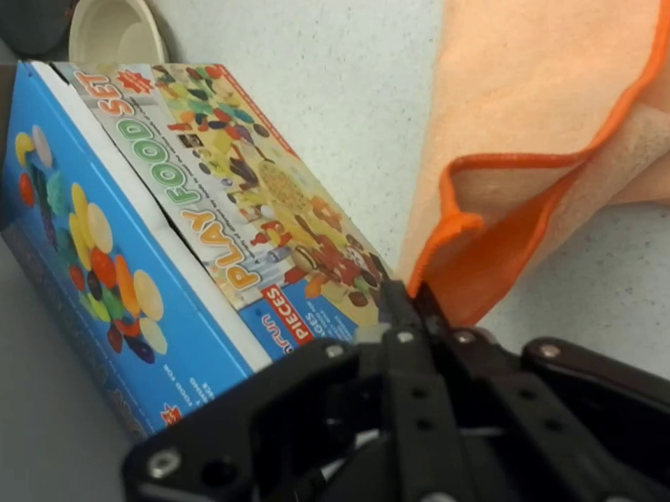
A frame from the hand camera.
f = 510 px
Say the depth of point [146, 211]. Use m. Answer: 0.303 metres
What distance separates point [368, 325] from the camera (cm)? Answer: 36.1 centimetres
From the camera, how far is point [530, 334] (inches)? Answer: 14.7 inches
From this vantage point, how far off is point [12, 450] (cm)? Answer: 41.4 centimetres
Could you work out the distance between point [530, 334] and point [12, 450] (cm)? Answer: 42.5 centimetres
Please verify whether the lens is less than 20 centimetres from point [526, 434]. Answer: Yes
